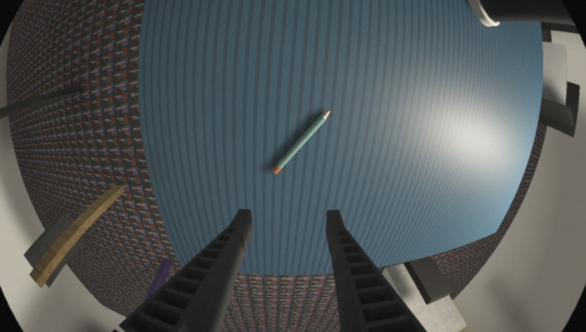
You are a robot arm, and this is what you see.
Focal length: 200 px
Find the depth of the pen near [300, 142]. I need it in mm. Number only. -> 210
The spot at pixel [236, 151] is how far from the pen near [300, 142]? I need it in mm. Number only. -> 72
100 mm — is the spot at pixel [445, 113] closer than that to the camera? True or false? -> false
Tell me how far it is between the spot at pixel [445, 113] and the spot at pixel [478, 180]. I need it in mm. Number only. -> 198
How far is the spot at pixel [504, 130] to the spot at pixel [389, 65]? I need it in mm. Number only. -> 330
